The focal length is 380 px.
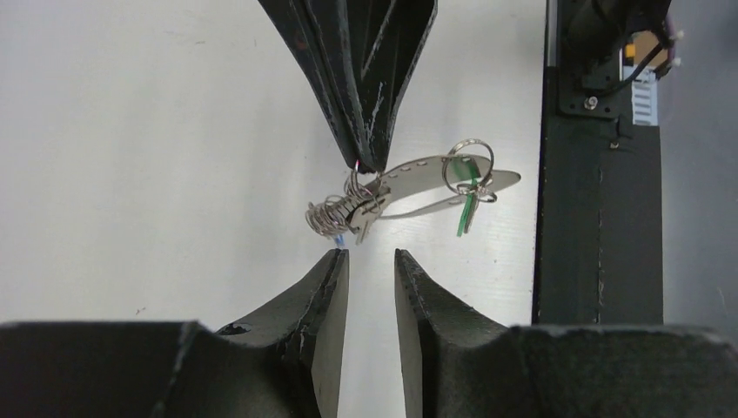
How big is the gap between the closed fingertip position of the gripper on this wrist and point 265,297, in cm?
28.4

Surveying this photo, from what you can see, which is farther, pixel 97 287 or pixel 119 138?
pixel 119 138

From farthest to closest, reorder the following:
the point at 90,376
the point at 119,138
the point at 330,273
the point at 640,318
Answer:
the point at 119,138 > the point at 640,318 > the point at 330,273 > the point at 90,376

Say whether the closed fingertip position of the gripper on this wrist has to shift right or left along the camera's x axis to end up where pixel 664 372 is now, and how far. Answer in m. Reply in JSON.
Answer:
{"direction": "right", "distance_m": 0.026}

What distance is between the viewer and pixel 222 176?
1.398ft

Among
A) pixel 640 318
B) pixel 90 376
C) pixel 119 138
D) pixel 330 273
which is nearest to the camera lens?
pixel 90 376

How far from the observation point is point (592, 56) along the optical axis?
16.81 inches

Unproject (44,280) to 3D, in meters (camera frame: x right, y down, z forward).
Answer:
(-0.360, 0.075, 0.408)

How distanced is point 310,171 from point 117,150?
0.748 feet

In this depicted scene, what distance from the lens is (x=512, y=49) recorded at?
0.45m

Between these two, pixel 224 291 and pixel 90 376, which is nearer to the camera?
pixel 90 376

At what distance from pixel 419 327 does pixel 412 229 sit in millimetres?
337

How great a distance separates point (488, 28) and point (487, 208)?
222mm

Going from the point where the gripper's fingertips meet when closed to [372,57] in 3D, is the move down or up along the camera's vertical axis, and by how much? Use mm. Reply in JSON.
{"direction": "up", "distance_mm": 80}

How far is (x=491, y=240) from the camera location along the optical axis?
40.6cm

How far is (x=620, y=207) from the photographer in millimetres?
409

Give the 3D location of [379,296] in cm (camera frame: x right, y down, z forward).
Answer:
(0.5, 8.9, 39.8)

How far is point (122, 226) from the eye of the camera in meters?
0.42

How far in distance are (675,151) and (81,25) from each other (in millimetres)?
728

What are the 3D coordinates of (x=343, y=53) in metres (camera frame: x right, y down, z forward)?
(-0.011, -0.057, 0.136)

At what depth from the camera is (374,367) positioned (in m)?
0.39

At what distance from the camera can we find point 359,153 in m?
0.15

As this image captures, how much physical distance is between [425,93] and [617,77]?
0.22m

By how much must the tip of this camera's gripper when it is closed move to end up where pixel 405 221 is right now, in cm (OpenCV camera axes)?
(3.6, -0.8, 26.3)

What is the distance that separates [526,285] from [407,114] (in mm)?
227

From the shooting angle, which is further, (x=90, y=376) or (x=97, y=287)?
(x=97, y=287)

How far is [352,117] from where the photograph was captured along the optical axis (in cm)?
14.4
